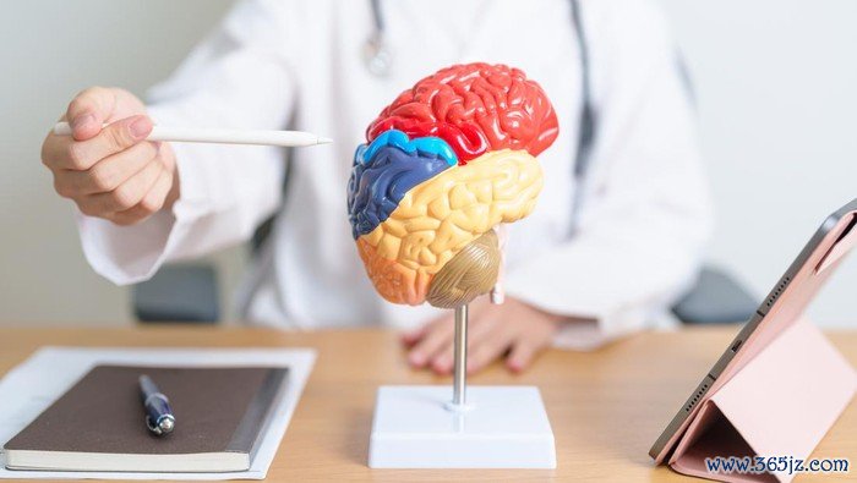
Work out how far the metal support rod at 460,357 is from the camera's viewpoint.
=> About 0.826 m from the camera.
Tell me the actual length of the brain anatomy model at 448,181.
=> Maybe 0.149 m.
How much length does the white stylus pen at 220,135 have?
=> I'd guess 0.159 m.
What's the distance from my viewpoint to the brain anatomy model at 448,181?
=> Somewhere near 0.747 m.
